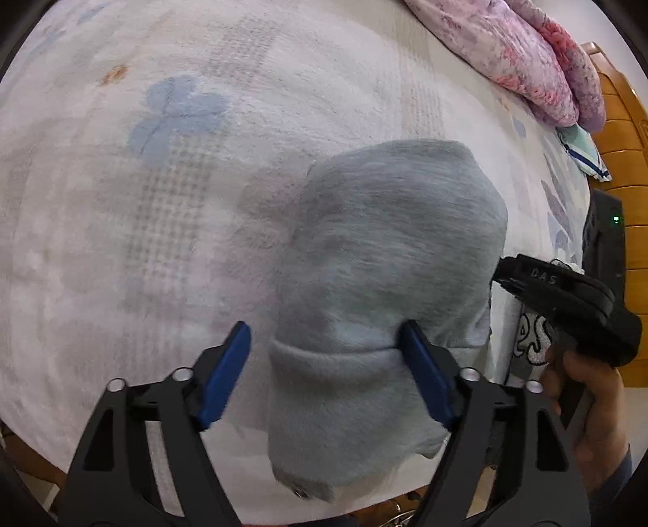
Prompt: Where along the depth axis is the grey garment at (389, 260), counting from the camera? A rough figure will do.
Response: About 4 inches.

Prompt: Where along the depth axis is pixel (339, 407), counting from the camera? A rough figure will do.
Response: About 4 inches.

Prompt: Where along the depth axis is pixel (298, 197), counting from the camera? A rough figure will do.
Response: About 7 inches.

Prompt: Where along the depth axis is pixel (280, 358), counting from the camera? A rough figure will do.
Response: About 4 inches.

